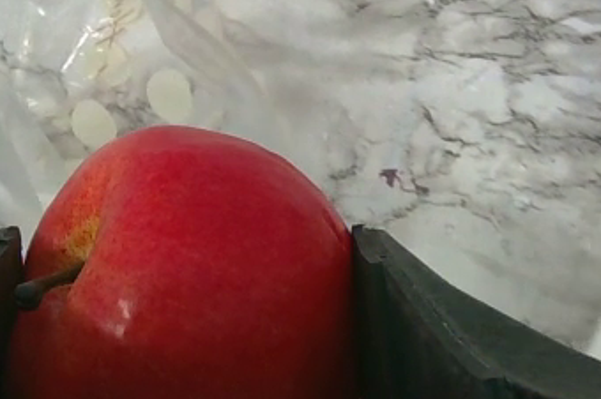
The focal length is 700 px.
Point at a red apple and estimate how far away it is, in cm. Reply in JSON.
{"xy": [181, 376], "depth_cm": 10.7}
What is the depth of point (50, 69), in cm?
43.7
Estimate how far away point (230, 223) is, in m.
0.118
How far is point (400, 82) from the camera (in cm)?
34.1
